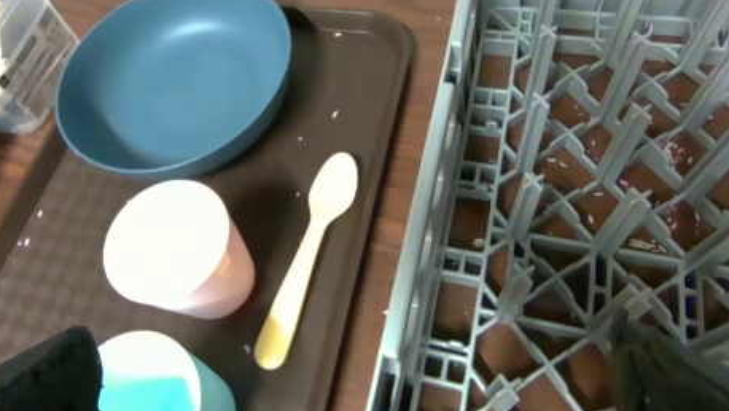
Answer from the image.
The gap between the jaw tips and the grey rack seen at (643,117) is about 27.7 centimeters.
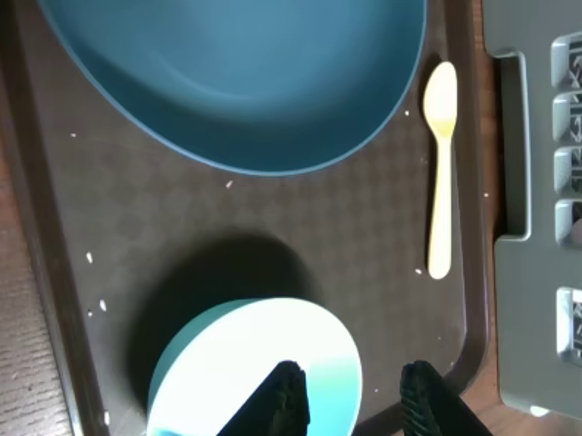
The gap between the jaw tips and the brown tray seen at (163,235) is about 18.6 centimeters.
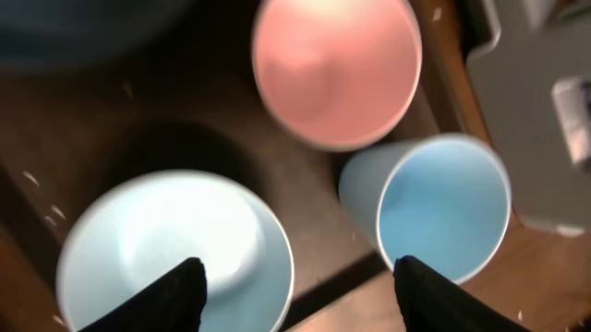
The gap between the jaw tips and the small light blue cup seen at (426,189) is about 13.0 centimeters.
